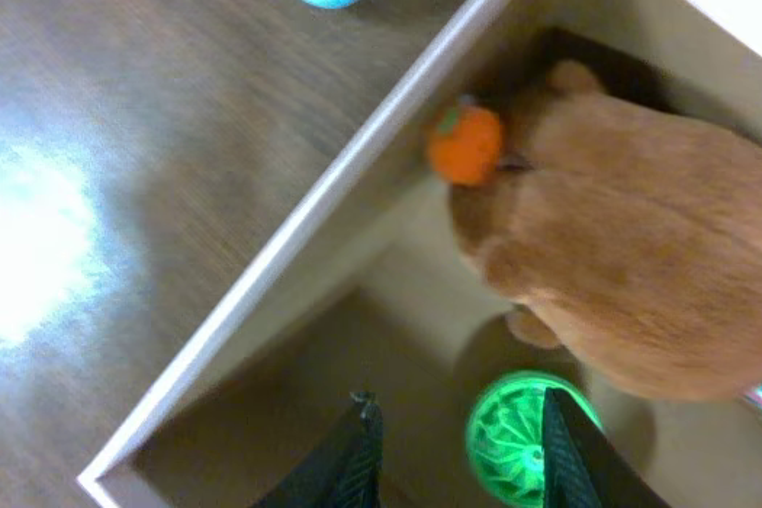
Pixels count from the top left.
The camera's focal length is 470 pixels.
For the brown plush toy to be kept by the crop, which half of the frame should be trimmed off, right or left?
left
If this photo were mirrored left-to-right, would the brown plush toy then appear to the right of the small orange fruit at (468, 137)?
no
